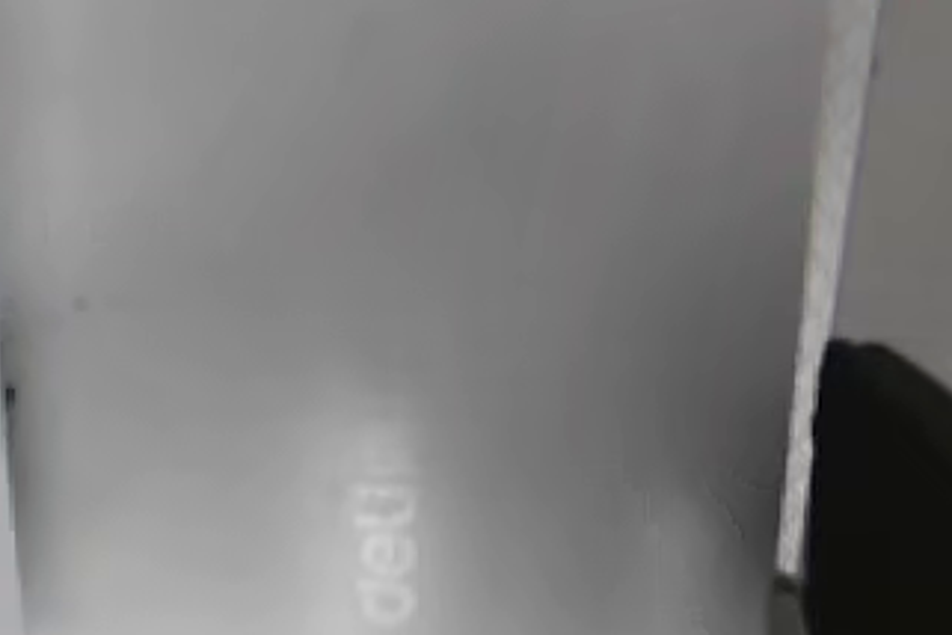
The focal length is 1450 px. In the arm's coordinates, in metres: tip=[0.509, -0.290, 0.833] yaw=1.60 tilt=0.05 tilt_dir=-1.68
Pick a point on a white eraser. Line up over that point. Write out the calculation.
White eraser: pixel (398, 81)
Where the gripper would land: (387, 449)
Offset right in the image ~ 0.001 m
Offset up in the image ~ 0.033 m
Image right, in the arm's axes = (cos(yaw), sin(yaw)) = (cos(1.60), sin(1.60)) = (-0.029, 1.000)
Image up, in the arm's axes = (-sin(yaw), cos(yaw)) = (-1.000, -0.029)
Move = offset right * image right + offset up * image up = 0.001 * (-0.029, 1.000) + 0.033 * (-1.000, -0.029) = (-0.033, 0.000) m
Goal = tip + move = (0.509, -0.290) + (-0.033, 0.000) = (0.476, -0.290) m
Length of the move = sqrt((-0.033)**2 + 0.000**2) = 0.033 m
Lined up before the move (within 0.02 m)? 0.033 >= 0.02, so no
